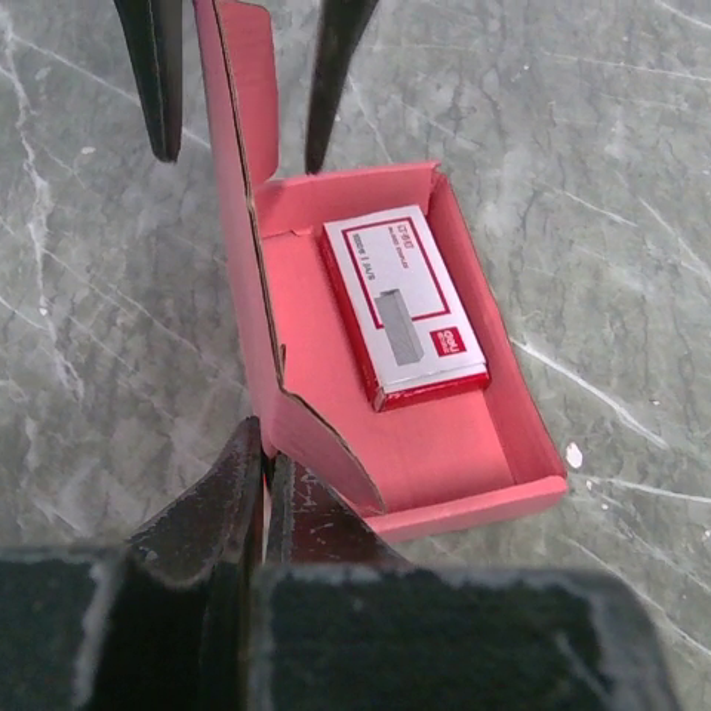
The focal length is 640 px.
Right now, the small red-and-white carton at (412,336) is 8.0 centimetres from the gripper tips.
